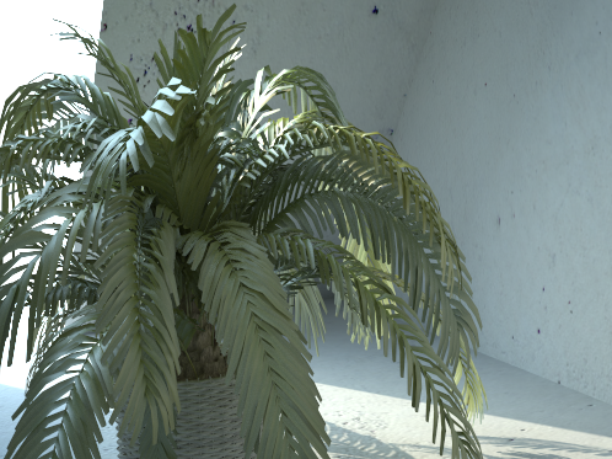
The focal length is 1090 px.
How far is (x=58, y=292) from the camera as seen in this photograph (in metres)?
1.73

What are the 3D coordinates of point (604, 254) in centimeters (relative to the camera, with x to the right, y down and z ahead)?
(68, 6, 246)

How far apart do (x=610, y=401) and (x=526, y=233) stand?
480 millimetres

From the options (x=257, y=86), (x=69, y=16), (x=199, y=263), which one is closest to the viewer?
(x=199, y=263)

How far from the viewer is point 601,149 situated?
2.43 metres

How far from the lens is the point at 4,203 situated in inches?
81.8

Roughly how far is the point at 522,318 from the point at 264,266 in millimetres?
1301

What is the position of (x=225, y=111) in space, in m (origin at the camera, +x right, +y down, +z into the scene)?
(-0.15, -0.22, 2.04)

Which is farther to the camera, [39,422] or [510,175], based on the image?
[510,175]

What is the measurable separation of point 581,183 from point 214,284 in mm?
1182

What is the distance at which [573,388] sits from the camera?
262cm

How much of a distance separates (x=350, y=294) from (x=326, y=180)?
0.27 meters

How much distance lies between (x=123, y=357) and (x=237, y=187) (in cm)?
49

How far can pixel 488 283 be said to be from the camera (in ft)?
9.59

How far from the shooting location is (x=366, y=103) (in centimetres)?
320

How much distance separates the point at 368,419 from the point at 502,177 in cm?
74

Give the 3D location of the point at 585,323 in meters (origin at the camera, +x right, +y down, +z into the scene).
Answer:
(0.66, 0.22, 2.55)

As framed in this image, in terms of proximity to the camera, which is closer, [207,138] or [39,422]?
[39,422]

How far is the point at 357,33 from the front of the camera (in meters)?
2.99

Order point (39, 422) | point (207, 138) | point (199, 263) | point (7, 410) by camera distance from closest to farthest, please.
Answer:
point (39, 422)
point (199, 263)
point (207, 138)
point (7, 410)

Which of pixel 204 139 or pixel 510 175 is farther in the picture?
pixel 510 175

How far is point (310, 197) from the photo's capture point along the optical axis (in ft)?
6.14

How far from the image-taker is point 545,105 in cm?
261
